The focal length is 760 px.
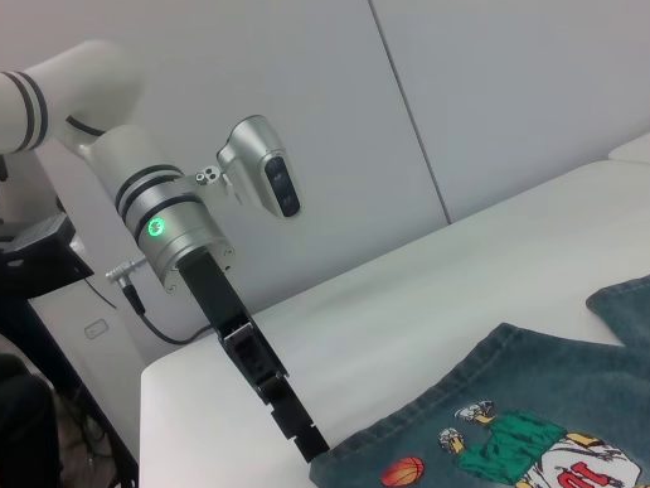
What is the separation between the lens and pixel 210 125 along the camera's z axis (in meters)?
0.863

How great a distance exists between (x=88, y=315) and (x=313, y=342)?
2.889 feet

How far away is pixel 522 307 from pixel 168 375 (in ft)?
1.295

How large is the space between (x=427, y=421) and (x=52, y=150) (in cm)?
53.1

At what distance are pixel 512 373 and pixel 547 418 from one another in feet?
0.219

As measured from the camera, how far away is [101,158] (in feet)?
1.813

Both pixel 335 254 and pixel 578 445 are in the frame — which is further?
pixel 335 254

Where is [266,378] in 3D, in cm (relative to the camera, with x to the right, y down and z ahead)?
(-3.9, 8.9, 50.6)

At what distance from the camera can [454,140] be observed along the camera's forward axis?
925 millimetres

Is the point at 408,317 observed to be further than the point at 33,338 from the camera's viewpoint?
No

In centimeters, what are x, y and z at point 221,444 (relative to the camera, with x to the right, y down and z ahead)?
(-8.4, 16.3, 62.4)

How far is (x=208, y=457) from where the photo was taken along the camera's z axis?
61.2 centimetres

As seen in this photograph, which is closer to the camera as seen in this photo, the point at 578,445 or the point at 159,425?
the point at 578,445

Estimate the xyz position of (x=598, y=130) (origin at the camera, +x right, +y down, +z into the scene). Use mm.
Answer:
(344, -142, 957)

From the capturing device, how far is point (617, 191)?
32.08 inches

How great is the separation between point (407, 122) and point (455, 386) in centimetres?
43.3

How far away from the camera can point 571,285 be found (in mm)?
643

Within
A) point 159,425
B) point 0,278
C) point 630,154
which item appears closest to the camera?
point 159,425

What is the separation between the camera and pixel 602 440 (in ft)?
1.436

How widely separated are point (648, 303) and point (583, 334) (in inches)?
2.07

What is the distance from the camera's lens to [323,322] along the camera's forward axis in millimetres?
795

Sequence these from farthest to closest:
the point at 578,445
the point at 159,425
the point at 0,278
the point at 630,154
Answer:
the point at 0,278, the point at 630,154, the point at 159,425, the point at 578,445

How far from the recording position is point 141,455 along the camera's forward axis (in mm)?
663
